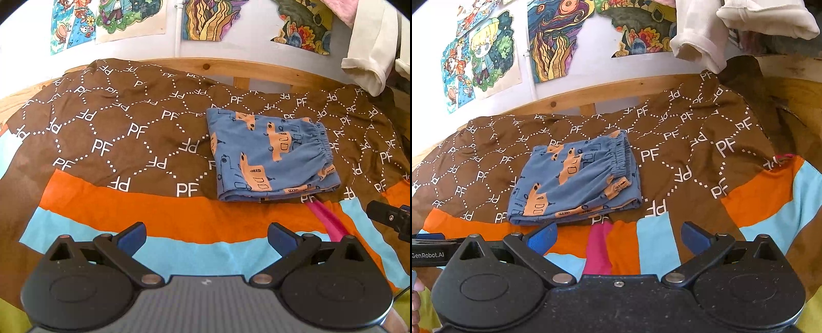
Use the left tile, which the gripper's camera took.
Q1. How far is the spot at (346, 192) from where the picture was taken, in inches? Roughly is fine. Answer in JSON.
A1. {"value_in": 11}

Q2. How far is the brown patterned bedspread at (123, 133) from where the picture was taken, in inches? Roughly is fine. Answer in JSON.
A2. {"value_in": 12}

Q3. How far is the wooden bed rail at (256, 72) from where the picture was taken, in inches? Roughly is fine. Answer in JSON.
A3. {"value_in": 20}

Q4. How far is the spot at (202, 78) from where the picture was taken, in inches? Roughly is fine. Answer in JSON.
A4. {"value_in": 19}

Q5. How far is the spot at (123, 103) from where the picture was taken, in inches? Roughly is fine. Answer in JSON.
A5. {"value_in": 13}

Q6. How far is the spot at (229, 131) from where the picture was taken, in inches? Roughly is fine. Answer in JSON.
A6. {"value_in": 13}

